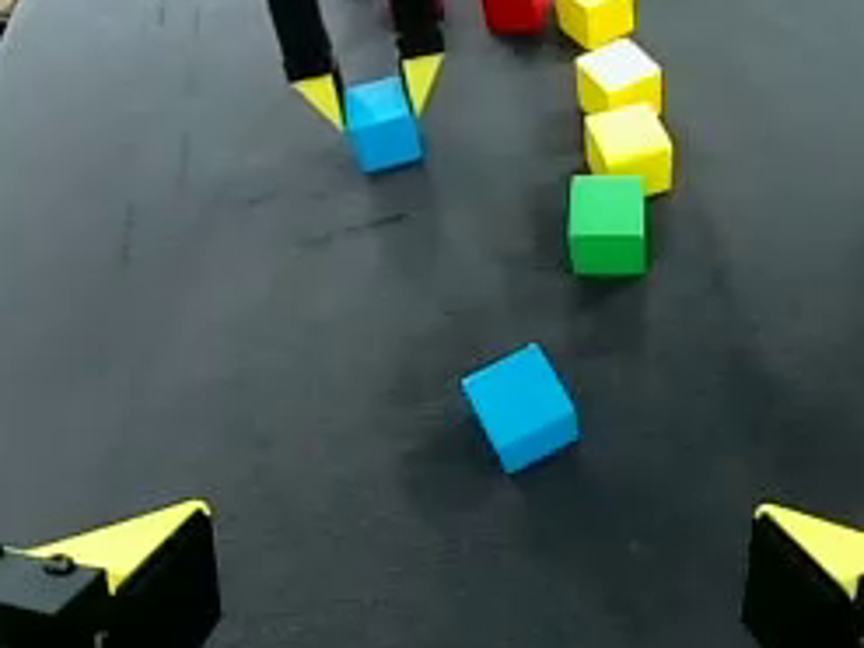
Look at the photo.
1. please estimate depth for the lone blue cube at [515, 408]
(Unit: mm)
~248 mm
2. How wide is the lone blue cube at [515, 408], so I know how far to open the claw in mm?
~31 mm
